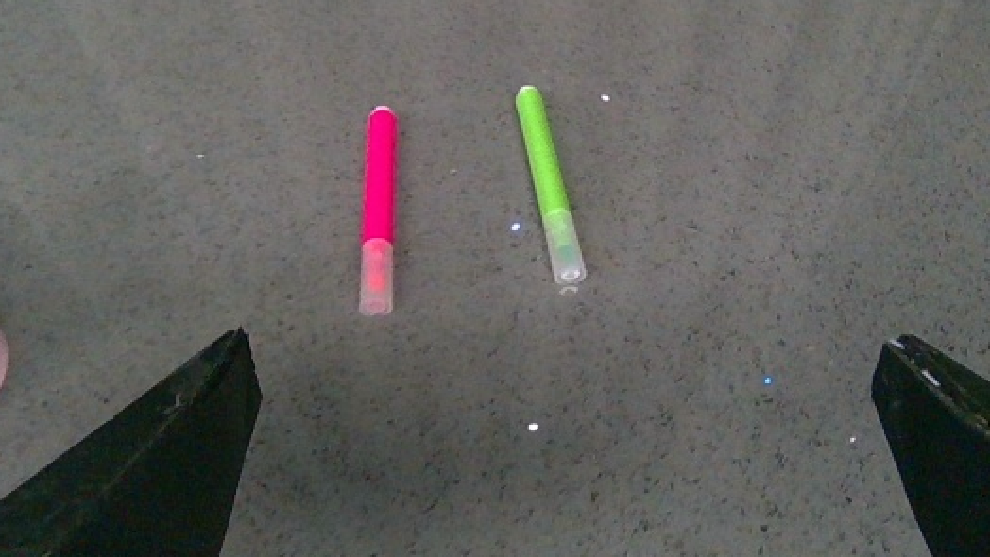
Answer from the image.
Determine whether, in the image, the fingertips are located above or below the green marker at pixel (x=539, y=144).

The fingertips appear below the green marker at pixel (x=539, y=144) in the image.

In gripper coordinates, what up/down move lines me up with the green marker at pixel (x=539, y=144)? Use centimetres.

Move the gripper 11.6cm down.

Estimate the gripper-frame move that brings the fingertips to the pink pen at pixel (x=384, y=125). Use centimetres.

Shift 6.9cm left, 11.3cm down and 30.8cm forward.

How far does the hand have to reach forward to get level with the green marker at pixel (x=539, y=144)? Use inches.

Something like 11.5in.

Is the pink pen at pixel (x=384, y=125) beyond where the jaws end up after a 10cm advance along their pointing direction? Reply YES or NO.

YES

